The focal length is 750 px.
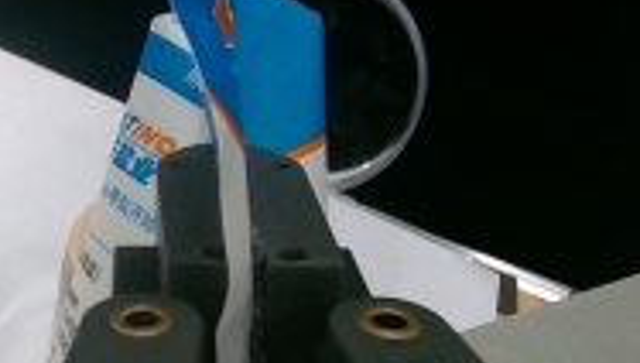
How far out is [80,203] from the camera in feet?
1.296

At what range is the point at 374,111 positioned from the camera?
0.889 ft

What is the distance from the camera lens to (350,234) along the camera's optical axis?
0.467m

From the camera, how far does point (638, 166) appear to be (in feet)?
4.146

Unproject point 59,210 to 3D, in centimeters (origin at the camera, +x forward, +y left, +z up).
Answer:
(38.5, 14.1, -1.5)

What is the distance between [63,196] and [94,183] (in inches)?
0.96

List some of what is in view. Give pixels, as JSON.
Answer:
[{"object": "pouch", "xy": [254, 39]}]

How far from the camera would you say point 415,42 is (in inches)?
9.96

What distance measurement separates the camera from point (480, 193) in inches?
53.91

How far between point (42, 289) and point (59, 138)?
0.133 meters

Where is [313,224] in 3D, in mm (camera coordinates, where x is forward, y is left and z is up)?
(97, 1, -6)

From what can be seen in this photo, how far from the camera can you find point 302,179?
112 mm

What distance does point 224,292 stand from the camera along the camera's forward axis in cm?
8.5

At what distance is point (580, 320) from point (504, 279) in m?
0.350

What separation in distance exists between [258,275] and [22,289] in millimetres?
278
